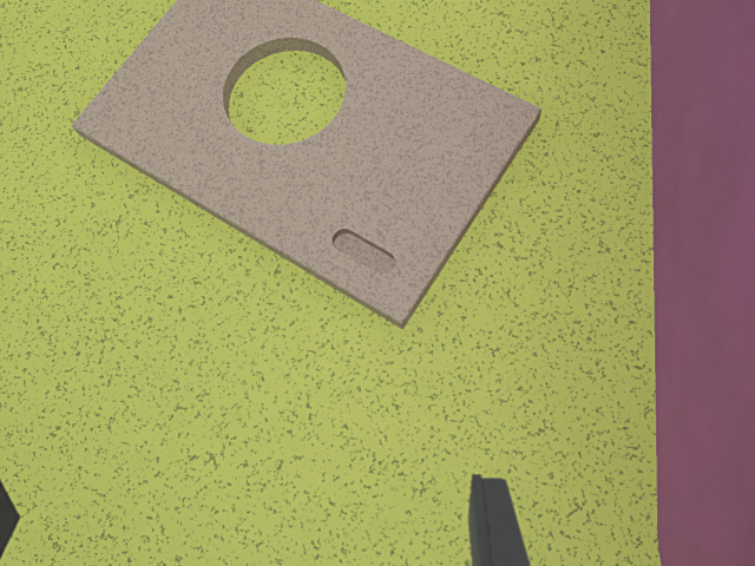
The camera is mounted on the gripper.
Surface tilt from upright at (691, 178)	0°
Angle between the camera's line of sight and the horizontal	70°
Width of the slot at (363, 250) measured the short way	0.009 m
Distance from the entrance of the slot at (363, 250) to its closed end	0.005 m
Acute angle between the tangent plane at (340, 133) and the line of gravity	90°
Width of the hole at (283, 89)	0.049 m
